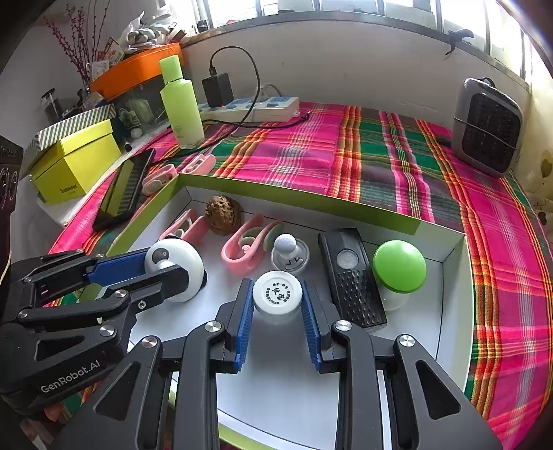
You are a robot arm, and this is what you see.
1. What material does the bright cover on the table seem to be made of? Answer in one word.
Fabric
2. If I'm looking through this camera, how far away is the thing at pixel (277,294), in cm? Number only.
10.8
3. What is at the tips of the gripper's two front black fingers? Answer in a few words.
a small round white object
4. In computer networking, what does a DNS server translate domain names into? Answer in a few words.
IP addresses
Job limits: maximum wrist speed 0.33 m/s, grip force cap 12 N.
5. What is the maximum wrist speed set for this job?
The maximum wrist speed is 0.33 m/s.
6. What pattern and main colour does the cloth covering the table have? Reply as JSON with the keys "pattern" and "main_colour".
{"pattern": "plaid", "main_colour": "pink"}
